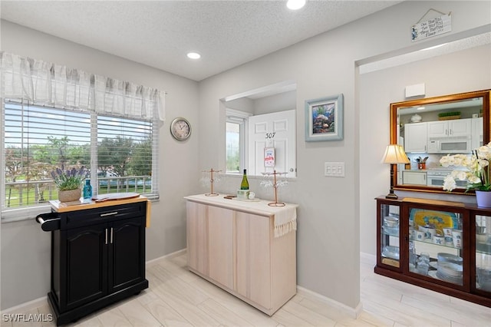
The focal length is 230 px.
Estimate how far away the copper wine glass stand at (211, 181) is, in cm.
314.3
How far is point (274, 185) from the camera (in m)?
2.398
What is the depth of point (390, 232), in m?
2.678
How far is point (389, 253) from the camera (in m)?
2.666
